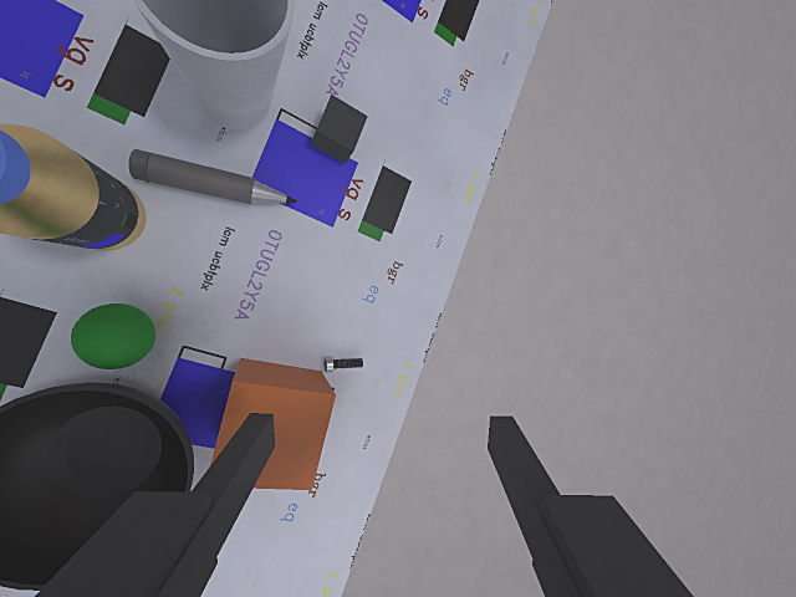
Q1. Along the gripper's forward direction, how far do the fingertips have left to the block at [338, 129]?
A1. 142 millimeters.

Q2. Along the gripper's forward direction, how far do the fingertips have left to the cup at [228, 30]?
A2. 123 millimeters.

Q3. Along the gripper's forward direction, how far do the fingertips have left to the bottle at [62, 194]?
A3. 31 millimeters.

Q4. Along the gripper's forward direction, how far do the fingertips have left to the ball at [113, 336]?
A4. 66 millimeters.

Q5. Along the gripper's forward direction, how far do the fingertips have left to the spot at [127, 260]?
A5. 107 millimeters.

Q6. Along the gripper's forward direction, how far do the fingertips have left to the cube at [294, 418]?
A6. 69 millimeters.

